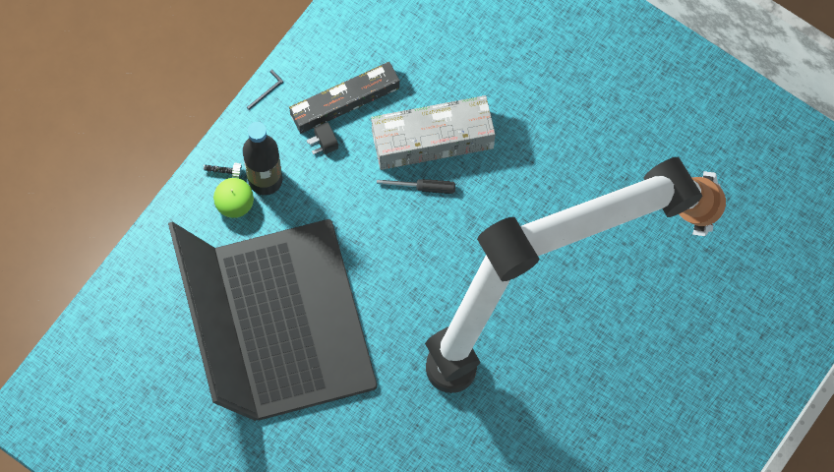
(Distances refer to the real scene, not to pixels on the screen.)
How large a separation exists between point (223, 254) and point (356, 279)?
0.753ft

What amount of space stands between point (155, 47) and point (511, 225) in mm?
1659

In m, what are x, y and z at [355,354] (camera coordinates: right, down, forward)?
(-0.103, 0.198, 3.595)

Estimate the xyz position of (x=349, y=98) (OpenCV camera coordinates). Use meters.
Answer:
(-0.116, -0.237, 3.714)

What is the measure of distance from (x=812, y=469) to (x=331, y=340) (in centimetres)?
118.4

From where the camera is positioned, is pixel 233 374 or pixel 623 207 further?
pixel 233 374

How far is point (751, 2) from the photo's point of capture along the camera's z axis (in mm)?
3573

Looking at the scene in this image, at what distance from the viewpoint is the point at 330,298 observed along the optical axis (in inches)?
142.75

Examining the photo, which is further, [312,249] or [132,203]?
[132,203]

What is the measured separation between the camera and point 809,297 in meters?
3.65

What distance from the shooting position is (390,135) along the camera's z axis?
3658mm

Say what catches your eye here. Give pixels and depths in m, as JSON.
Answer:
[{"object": "laptop", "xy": [274, 320], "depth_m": 3.612}, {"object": "screwdriver", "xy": [425, 185], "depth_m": 3.683}]

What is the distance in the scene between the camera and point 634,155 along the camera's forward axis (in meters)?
3.72

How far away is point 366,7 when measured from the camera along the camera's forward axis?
12.497 feet

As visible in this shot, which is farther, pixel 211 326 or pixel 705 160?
pixel 705 160

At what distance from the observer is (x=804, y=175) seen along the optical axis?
146.27 inches

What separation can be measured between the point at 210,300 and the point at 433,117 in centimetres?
49.8

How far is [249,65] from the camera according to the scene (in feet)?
14.90
